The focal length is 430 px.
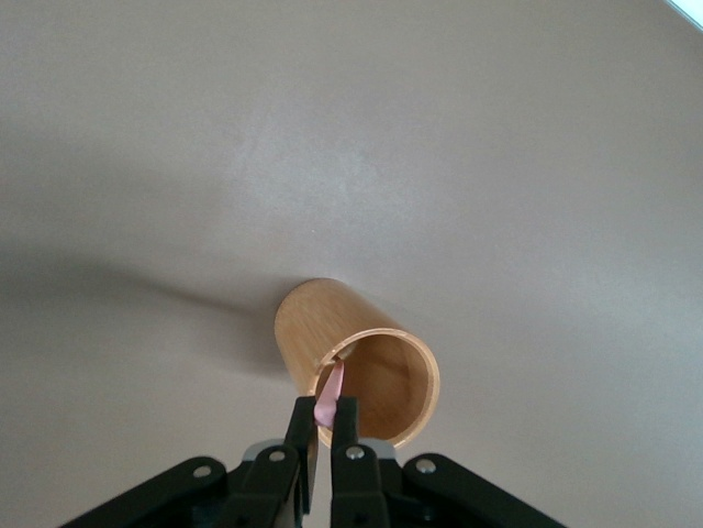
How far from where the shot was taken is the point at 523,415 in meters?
0.444

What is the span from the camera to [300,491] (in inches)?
4.79

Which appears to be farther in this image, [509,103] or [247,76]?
[509,103]

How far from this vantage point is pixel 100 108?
27.7 centimetres

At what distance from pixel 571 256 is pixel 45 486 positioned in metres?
0.491

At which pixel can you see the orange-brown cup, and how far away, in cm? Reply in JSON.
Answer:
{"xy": [357, 369], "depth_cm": 33.1}

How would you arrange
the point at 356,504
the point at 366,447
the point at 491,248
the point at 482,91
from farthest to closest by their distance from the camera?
the point at 491,248
the point at 482,91
the point at 366,447
the point at 356,504

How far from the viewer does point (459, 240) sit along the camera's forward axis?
1.242ft

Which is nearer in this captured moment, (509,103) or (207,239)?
(207,239)

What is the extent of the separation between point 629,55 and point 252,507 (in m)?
0.484

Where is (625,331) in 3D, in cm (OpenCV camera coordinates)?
(29.9, 7.3, 46.5)

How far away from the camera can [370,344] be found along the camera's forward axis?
332mm

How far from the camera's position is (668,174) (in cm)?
43.9

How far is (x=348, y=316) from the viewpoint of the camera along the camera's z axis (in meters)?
0.257

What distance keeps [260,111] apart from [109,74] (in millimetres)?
99

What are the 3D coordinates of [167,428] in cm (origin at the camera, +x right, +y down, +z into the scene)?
(-14.7, 12.8, 33.3)

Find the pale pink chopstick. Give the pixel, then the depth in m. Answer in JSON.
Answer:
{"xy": [328, 398], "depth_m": 0.158}

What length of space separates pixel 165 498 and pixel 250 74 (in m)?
0.279

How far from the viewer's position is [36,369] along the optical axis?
0.296 metres
